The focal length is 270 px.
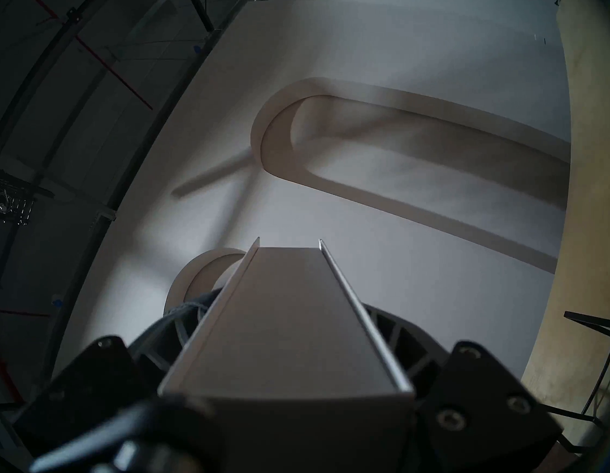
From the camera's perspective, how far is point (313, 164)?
5.815 ft

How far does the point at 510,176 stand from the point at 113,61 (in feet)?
14.276

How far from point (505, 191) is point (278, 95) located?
5.199ft

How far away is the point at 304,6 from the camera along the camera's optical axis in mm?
1940

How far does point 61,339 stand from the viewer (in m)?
1.748

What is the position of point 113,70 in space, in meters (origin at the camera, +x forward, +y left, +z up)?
(2.791, 2.433, 2.125)

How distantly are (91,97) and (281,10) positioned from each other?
2603 mm

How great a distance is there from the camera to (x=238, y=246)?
5.063 feet

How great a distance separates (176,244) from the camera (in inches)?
64.84

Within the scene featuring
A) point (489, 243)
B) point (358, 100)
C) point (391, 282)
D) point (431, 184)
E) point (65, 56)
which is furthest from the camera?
point (65, 56)

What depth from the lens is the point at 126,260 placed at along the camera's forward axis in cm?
171.6

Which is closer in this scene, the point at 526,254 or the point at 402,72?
the point at 526,254

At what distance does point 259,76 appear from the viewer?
72.33 inches

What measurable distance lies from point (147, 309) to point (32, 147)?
267.8 cm

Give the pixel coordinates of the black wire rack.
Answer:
(607, 365)

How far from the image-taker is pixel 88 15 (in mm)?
1741

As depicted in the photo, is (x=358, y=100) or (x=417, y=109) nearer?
(x=417, y=109)

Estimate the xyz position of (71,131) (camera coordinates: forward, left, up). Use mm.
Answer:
(2677, 2875, 1297)
